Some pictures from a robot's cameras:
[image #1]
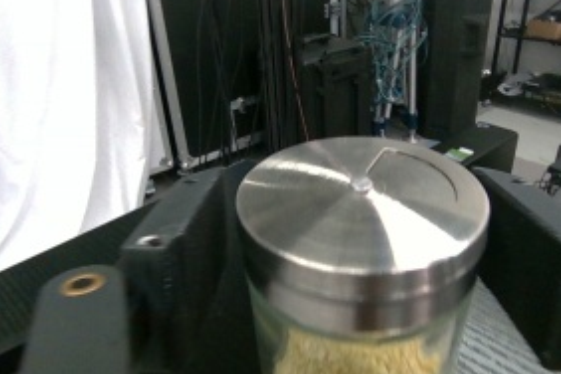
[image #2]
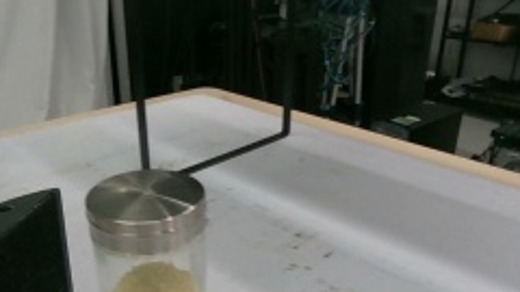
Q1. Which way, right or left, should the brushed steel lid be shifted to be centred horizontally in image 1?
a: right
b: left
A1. b

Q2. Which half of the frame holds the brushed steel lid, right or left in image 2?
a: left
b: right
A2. a

